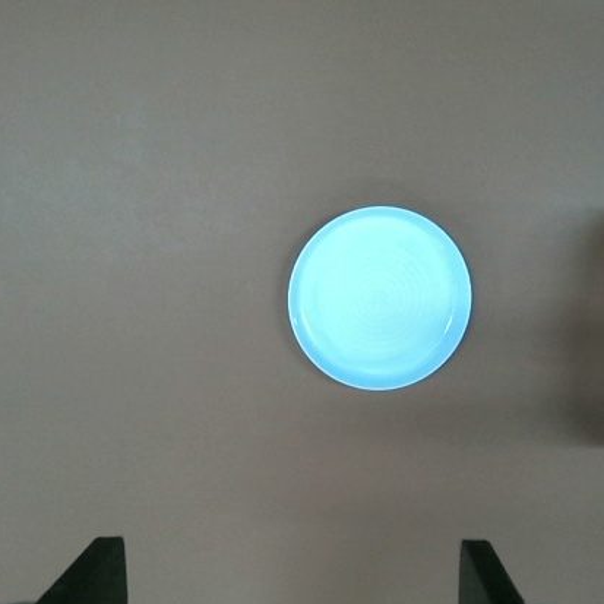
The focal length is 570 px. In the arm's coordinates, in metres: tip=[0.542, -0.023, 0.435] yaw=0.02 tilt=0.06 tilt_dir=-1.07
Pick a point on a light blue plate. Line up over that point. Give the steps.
Light blue plate: pixel (379, 293)
Going straight down, the gripper lands at: (307, 358)
Offset right in the picture: about 0.076 m
Offset up in the picture: about 0.066 m
Picture right, in the arm's axes = (cos(yaw), sin(yaw)) = (cos(0.02), sin(0.02)) = (1.000, 0.020)
Picture up, in the arm's axes = (-sin(yaw), cos(yaw)) = (-0.020, 1.000)
Move = offset right * picture right + offset up * picture up = 0.076 * (1.000, 0.020) + 0.066 * (-0.020, 1.000) = (0.075, 0.068) m
Target = tip + move = (0.542, -0.023) + (0.075, 0.068) = (0.617, 0.045) m
Length of the move = sqrt(0.075^2 + 0.068^2) = 0.101 m
Lined up already (within 0.02 m)? 0.101 >= 0.02, so no
